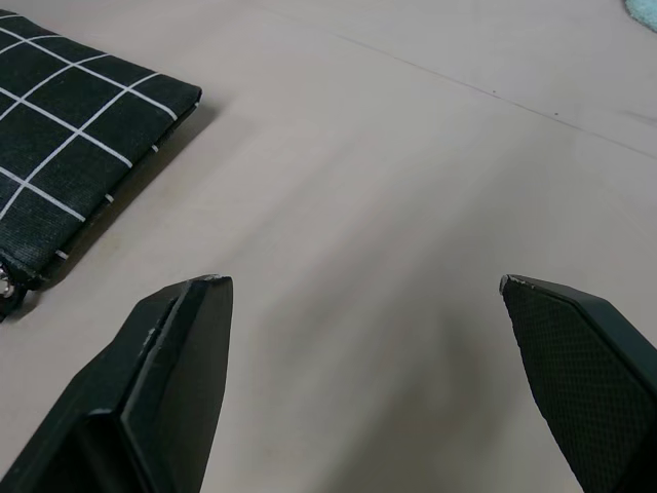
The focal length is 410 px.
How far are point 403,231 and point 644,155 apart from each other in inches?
5.82

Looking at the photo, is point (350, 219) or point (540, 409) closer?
point (540, 409)

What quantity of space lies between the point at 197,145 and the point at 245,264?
80 mm

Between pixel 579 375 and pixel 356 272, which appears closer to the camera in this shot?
pixel 579 375

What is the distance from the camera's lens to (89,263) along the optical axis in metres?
0.183

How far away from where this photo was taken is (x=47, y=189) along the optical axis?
177mm

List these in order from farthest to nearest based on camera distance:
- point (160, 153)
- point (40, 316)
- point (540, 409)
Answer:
1. point (160, 153)
2. point (40, 316)
3. point (540, 409)

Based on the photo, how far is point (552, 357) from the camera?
0.078m

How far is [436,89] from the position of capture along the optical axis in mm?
242

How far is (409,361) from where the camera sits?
0.503 ft

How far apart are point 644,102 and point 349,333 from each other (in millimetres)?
232

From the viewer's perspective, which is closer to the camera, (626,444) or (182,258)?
(626,444)

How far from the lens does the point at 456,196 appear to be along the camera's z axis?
0.199 meters

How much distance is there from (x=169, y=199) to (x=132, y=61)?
11.6 centimetres

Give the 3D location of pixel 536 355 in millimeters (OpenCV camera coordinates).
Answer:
(45, 23, 85)

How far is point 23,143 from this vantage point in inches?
7.33

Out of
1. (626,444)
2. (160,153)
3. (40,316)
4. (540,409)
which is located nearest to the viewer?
(626,444)

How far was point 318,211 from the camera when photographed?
7.67 inches

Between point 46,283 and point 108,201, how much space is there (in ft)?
0.146

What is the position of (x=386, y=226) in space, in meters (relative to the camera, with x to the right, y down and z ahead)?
(0.030, -0.010, 0.189)

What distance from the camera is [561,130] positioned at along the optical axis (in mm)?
226

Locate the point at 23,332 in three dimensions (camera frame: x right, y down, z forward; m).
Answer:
(-0.125, 0.035, 0.167)

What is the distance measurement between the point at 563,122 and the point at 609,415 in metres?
0.214
